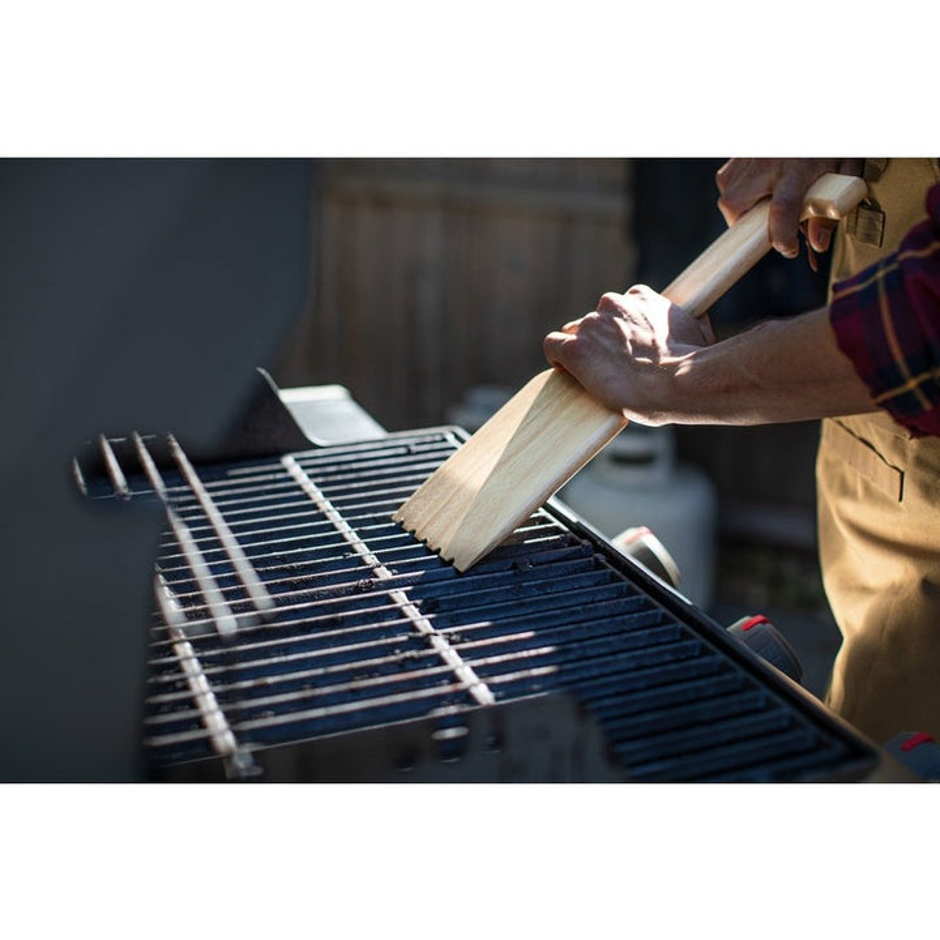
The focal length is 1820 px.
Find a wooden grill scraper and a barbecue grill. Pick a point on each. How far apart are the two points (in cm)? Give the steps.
Wooden grill scraper: pixel (569, 413), depth ≈ 132.0 cm
Barbecue grill: pixel (427, 636), depth ≈ 114.9 cm
Gap in the image plane ≈ 17.7 cm
Depth gap = 132.0 - 114.9 = 17.1 cm
Straight-line distance = sqrt(gap in the image plane^2 + depth gap^2) = sqrt(17.7^2 + 17.1^2) = 24.6 cm
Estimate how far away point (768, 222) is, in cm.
139.5
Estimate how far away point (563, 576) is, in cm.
124.1
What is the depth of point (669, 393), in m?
1.237
